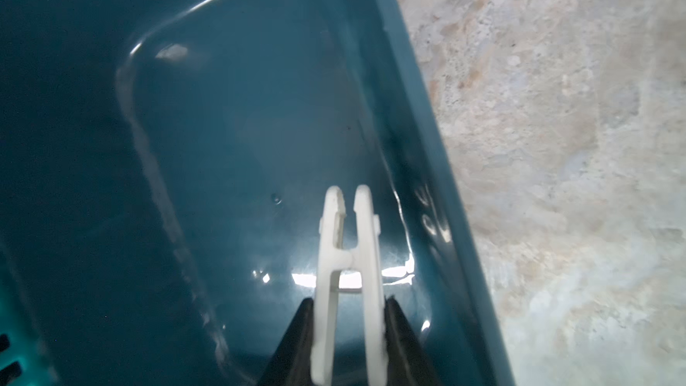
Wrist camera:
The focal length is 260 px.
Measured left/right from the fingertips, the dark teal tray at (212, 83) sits 0.078 m left.
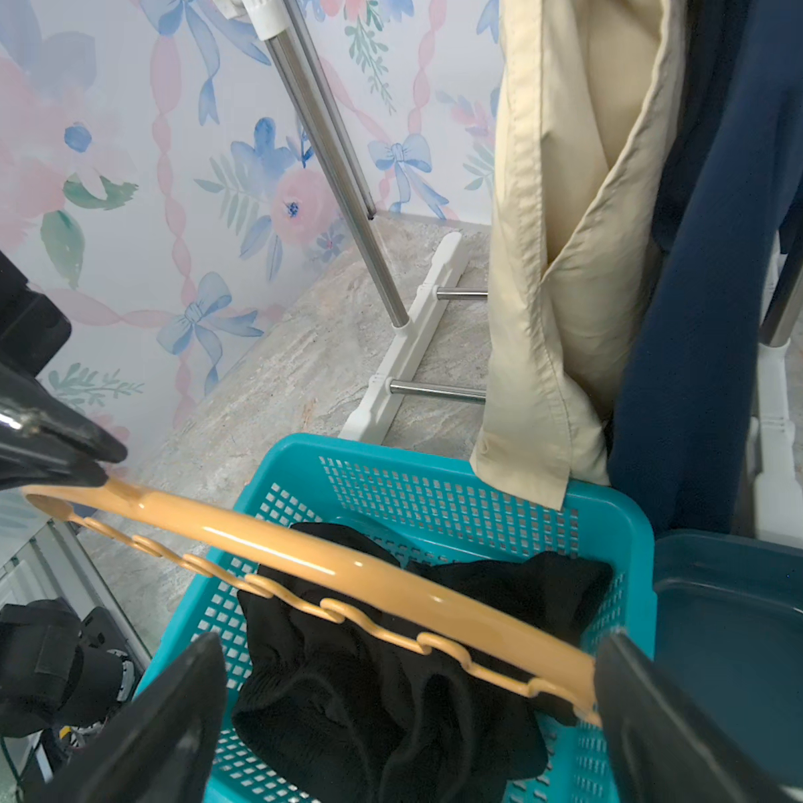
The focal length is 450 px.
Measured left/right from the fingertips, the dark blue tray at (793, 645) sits 0.272 m right.
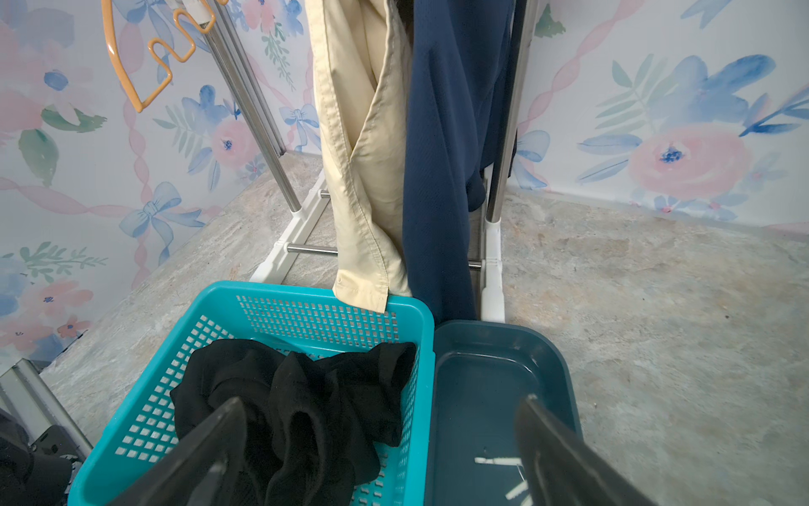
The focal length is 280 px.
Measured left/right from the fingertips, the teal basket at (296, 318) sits 0.140 m left.
